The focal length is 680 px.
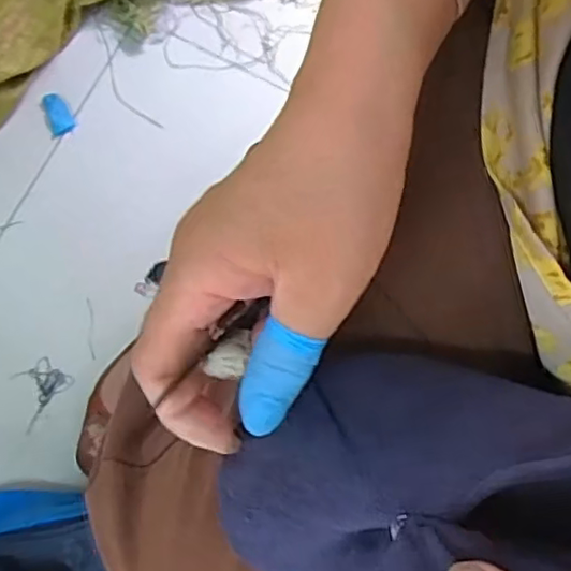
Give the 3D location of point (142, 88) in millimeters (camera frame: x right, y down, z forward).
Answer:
(-175, -240, 815)

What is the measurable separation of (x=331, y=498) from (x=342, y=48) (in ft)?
0.508

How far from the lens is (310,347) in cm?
22.6

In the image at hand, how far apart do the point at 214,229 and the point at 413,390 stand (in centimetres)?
10.2

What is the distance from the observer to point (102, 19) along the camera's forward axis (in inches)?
32.34

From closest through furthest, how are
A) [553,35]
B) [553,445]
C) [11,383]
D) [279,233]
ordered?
[279,233] < [553,445] < [553,35] < [11,383]

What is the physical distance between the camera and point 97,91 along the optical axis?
2.677 ft

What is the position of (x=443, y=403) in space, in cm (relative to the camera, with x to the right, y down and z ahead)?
(5.9, 4.4, 25.8)

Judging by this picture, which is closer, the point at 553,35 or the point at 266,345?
the point at 266,345

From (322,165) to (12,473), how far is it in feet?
2.179

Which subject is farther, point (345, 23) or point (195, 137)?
point (195, 137)

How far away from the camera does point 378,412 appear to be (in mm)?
252

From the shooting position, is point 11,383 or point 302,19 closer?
point 11,383

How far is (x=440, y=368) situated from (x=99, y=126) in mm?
642

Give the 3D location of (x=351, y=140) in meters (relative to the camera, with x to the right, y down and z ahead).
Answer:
(0.021, -0.046, 0.213)

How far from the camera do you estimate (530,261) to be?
0.890ft

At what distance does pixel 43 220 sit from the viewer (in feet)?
2.577

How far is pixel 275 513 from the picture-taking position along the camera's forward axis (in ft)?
0.821

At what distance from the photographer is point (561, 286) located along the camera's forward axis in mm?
265

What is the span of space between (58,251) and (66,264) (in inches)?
0.72

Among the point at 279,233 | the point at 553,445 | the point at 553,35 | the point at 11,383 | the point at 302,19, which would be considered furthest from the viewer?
the point at 302,19

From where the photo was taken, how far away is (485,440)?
0.248 meters

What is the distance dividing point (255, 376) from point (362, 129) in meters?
0.089
